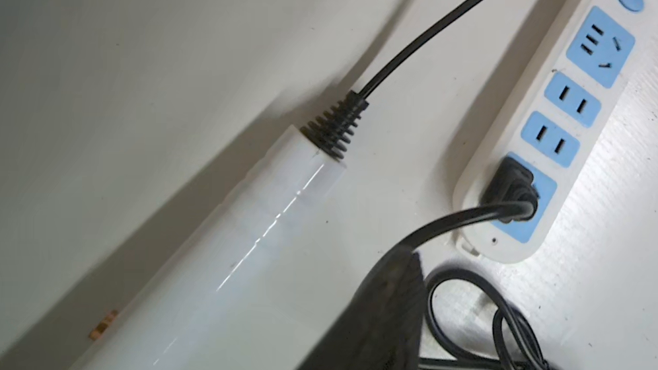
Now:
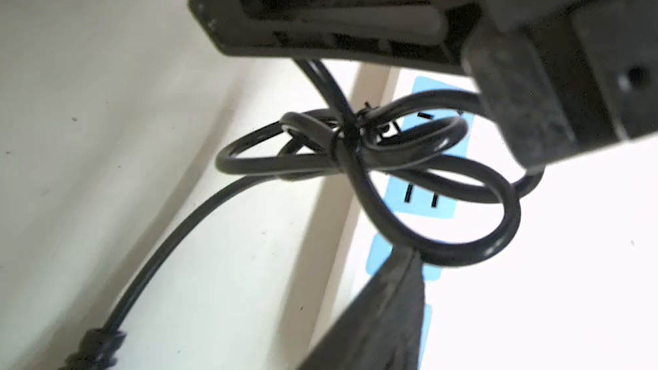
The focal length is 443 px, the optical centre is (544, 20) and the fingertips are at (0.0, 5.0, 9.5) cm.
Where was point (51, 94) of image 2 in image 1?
out of view
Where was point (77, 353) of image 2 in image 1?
[344, 102]
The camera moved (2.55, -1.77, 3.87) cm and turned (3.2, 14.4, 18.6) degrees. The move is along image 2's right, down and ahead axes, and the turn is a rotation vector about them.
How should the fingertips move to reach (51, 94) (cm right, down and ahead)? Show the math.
Same point in image 1: out of view, so can't triangulate
Estimated depth ≈ 16.9 cm
Right of the camera ≈ -18.9 cm
Down from the camera ≈ 2.6 cm
Offset = (right, down, depth) - fingertips = (-18.9, 2.6, 16.9) - (0.0, 5.0, 9.5) = (-18.9, -2.4, 7.4) cm
Between the fingers? no
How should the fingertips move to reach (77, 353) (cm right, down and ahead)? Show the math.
Same point in image 1: (344, 102)
Lens distortion: small
Without the rotation = (344, 102) rotated by (-3.2, -14.4, -18.6) degrees = (237, 233)
Disparity in x = 237 - 77 = 160 px
Pixels from centre = 237 - 544 = -307 px
Depth = (focal length × move right - pixels from centre × move ahead) / disparity = (443 × 2.55 - (-307) × 3.87) / 160 = (1129.65 - (-1188.09)) / 160 = 2317.74 / 160 = 14.5 cm
Right of the camera ≈ -15.4 cm
Down from the camera ≈ 10.2 cm
Offset = (right, down, depth) - fingertips = (-15.4, 10.2, 14.5) - (0.0, 5.0, 9.5) = (-15.4, 5.2, 5.0) cm
Between the fingers? no
